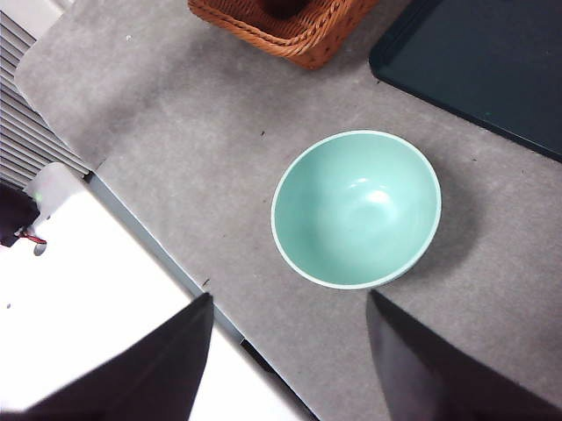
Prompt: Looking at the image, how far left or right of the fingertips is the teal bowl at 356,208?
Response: right: 0.056 meters

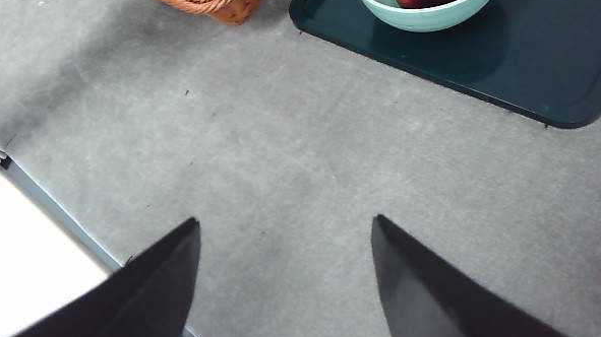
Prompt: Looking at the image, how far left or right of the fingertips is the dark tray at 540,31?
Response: right: 0.190 meters

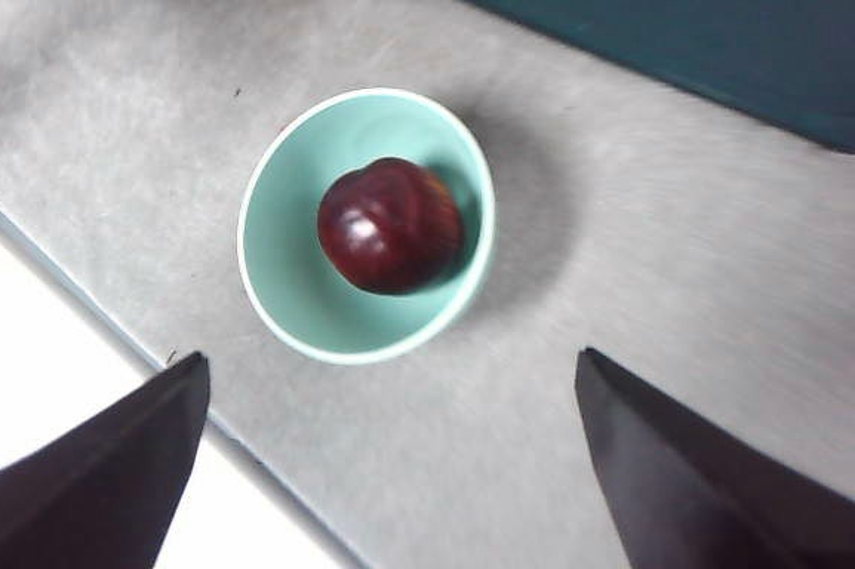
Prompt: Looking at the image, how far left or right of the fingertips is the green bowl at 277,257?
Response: left: 0.053 meters

